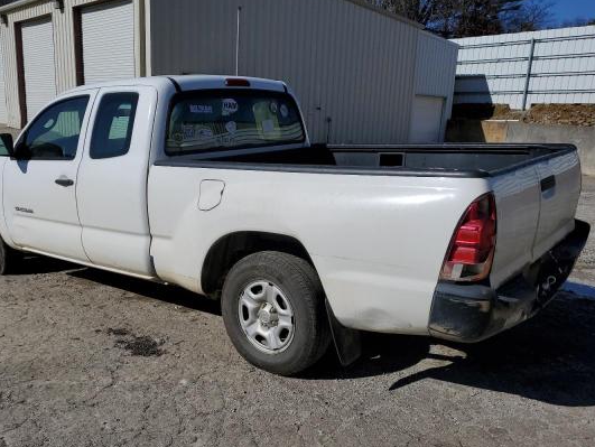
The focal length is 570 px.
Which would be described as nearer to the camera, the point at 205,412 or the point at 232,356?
the point at 205,412

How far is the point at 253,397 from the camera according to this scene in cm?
332

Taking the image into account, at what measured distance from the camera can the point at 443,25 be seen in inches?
1317

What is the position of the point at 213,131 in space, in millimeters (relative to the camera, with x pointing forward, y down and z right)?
(4413, -716, -656)

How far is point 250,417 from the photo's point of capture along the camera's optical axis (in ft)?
10.2

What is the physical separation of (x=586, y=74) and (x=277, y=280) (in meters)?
18.5

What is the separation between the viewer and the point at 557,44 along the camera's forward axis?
1898cm

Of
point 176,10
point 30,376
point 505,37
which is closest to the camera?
point 30,376

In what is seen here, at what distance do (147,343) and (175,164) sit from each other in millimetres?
1316

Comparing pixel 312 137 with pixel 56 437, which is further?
pixel 312 137

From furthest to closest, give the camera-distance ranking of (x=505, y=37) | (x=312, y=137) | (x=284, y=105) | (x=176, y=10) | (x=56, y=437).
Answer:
(x=505, y=37)
(x=312, y=137)
(x=176, y=10)
(x=284, y=105)
(x=56, y=437)

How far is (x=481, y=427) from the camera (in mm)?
3076

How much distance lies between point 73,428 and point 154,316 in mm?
1645

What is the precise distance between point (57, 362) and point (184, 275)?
1003mm

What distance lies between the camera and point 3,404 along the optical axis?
3.15 m

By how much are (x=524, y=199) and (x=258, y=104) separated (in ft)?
8.09

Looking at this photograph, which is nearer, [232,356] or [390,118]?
[232,356]

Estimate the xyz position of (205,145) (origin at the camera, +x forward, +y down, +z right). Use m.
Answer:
(4.33, -0.60, -0.70)

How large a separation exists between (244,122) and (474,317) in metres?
2.62

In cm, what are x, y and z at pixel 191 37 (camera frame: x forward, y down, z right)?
(1381, -452, -259)

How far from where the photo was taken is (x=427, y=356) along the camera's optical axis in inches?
156

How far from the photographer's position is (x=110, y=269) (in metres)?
4.46

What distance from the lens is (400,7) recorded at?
91.0 feet
